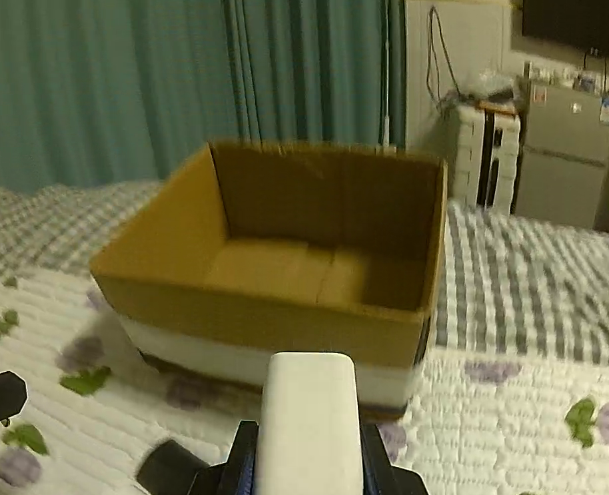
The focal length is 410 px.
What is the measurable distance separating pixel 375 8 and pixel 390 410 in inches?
82.48

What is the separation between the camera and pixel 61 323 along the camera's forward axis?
0.36m

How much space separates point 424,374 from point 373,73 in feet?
6.57

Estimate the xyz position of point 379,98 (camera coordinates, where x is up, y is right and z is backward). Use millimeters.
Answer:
(796, 384, -2050)

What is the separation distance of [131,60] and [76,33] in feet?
0.96

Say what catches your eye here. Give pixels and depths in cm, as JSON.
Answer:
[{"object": "small fridge", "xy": [566, 154], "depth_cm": 144.3}, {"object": "open cardboard box", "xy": [282, 254], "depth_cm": 40.9}]

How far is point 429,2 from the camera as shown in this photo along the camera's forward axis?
1.70 m

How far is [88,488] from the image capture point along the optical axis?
8.76 inches

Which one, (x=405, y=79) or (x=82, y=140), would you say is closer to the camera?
(x=82, y=140)

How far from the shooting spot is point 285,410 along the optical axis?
0.333 ft

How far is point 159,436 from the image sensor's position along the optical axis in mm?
264

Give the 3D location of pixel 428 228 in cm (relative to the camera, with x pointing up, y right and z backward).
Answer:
(2.0, 11.1, -35.9)

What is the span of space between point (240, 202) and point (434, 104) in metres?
1.82

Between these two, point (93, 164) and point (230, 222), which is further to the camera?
point (93, 164)

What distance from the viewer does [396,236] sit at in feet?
1.24

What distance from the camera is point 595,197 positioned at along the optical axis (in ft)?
4.84

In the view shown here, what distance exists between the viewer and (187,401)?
11.45 inches

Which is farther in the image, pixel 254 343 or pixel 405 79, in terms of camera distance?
pixel 405 79
